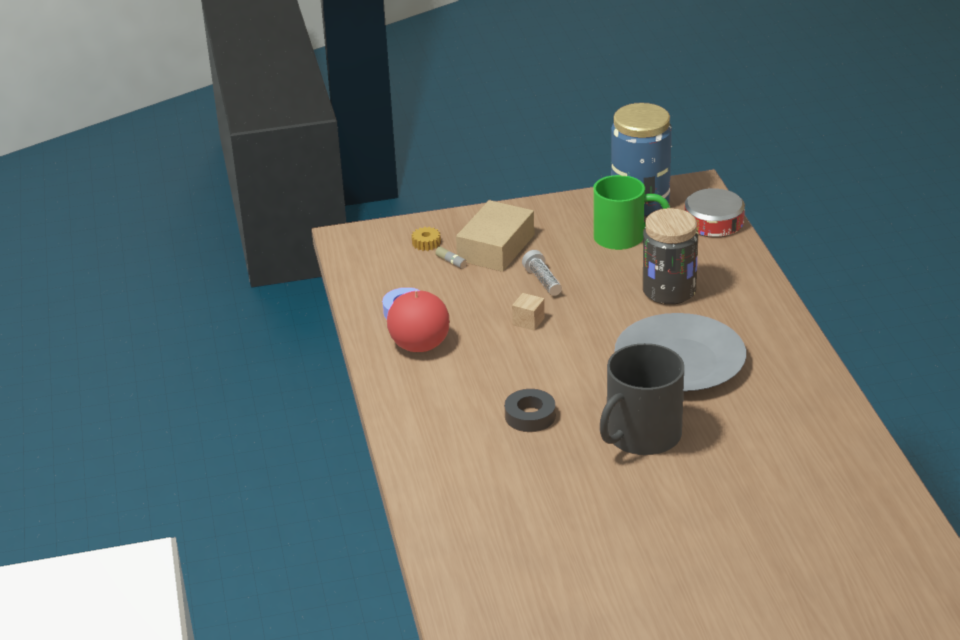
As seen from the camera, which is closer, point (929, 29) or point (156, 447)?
point (156, 447)

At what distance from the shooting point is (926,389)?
143.86 inches

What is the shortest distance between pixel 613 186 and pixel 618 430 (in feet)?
1.67

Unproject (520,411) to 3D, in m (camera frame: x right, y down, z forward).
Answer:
(0.050, 0.112, 2.147)

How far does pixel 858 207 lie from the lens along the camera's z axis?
4.25 meters

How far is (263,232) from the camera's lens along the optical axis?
156.55 inches

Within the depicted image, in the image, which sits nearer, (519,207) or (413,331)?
(413,331)

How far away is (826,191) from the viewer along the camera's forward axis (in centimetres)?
431.3

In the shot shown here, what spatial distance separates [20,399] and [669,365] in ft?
6.65

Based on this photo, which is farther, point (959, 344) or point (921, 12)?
point (921, 12)

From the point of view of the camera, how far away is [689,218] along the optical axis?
231.8 cm

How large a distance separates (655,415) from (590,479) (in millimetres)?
108

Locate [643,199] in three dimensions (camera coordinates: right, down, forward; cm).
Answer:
(22.9, -16.9, 244.9)

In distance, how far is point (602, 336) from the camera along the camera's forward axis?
2.30 m

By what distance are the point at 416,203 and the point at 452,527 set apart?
239.2 cm

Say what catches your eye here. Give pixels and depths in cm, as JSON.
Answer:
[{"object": "plate", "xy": [694, 342], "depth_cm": 227.6}, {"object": "bolt", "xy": [541, 271], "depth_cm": 239.0}]

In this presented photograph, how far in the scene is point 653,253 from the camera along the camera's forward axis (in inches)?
91.03

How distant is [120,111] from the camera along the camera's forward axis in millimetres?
4764
